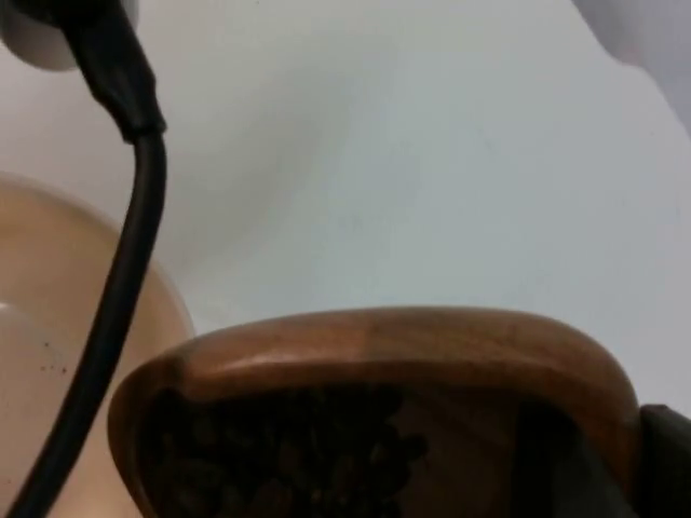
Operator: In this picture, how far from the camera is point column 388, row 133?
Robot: 0.437 metres
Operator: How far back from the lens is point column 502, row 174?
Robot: 0.488 metres
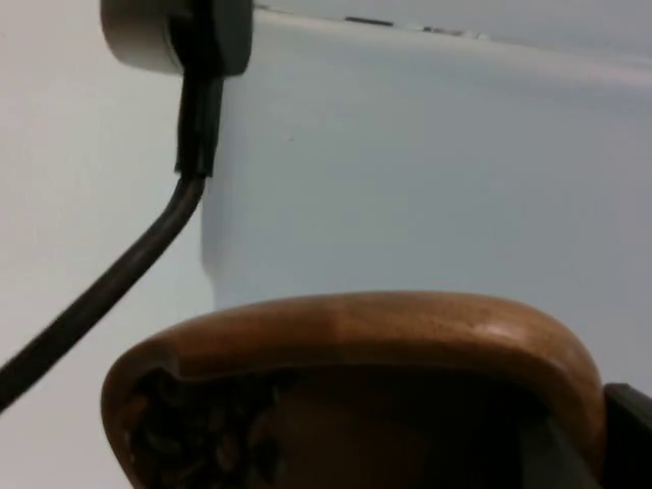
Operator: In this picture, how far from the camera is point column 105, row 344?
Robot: 0.528 metres
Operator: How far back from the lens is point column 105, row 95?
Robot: 0.458 metres
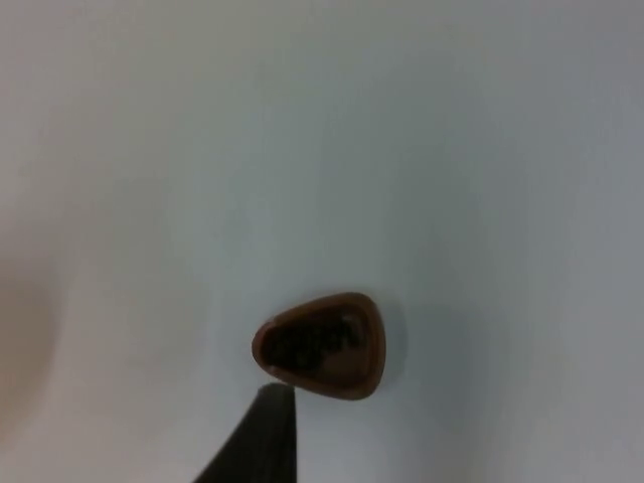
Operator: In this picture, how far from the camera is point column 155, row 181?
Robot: 0.511 metres
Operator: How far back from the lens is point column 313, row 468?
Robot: 0.436 metres
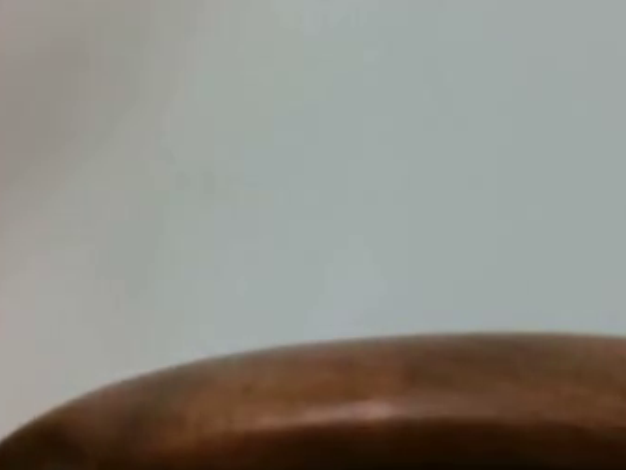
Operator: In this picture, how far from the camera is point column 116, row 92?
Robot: 0.385 metres
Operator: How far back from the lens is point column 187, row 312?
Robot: 0.398 metres
